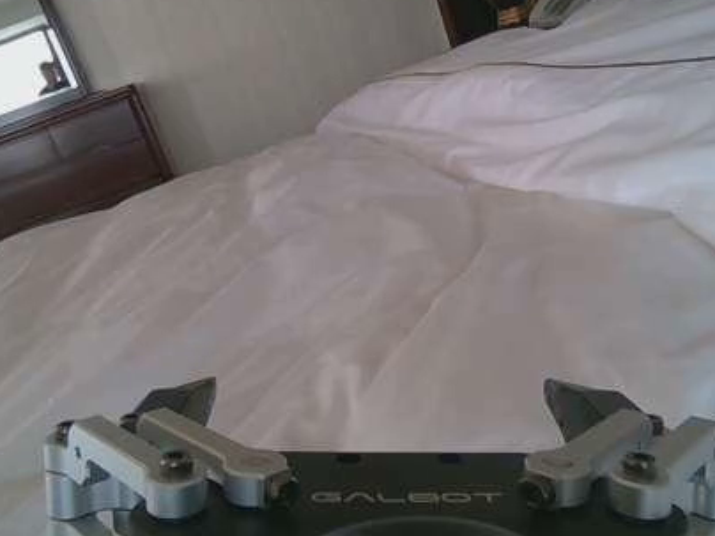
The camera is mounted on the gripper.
Not the pixel distance, the real one: how far is the surface at <142, 174> from the surface at <243, 43>?
Answer: About 90 centimetres apart.
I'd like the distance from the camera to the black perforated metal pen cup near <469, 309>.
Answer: No black perforated metal pen cup in view, so I can't say.
camera to the duvet near <376, 283> distance pls
Answer: The duvet near <376, 283> sits about 57 centimetres away.
Quick one: the surface at <215, 130> nearer the lens than the surface at <664, 397>?
Answer: No
